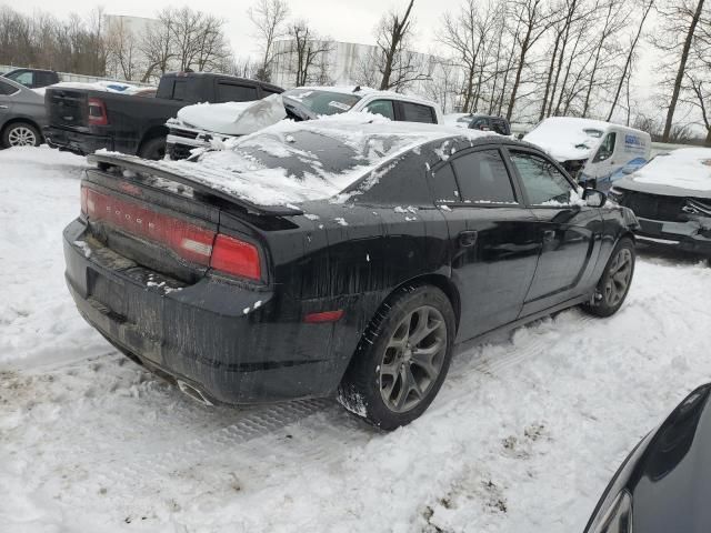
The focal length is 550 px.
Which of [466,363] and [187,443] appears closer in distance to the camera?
[187,443]

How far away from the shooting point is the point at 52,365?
3.15 metres

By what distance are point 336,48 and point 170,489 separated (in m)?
48.1

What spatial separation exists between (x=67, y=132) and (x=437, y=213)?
7.58 meters

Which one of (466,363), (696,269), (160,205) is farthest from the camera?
(696,269)

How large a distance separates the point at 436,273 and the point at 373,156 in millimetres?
717

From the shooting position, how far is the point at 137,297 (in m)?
2.37

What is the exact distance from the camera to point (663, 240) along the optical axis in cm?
748

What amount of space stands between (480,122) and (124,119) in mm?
12644

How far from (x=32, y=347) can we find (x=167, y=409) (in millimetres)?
1077

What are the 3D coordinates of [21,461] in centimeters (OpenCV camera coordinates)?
(-144, 84, 235)

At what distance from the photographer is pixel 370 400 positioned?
8.63 feet

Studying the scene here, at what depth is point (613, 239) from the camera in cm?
475

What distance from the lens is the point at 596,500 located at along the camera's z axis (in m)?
2.50

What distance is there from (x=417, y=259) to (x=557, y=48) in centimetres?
3015

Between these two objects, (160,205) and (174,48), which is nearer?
(160,205)

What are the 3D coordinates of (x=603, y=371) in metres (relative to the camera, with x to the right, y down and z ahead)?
(1.75, 0.74, 3.84)

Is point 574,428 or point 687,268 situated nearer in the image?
point 574,428

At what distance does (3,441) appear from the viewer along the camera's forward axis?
2465 mm

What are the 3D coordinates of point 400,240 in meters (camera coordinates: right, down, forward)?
(0.21, -0.12, 2.60)

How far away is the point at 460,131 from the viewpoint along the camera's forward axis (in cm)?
343

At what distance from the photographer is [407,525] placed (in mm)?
2230

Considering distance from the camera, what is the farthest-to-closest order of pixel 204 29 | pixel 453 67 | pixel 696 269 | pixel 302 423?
pixel 204 29 → pixel 453 67 → pixel 696 269 → pixel 302 423
